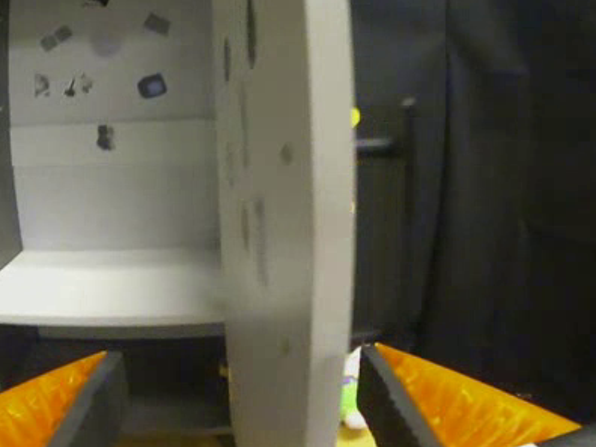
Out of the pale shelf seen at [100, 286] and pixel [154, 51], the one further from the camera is pixel [154, 51].
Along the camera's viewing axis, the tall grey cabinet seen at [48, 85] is 0.686 m out.
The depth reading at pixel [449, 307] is 1.442 m.
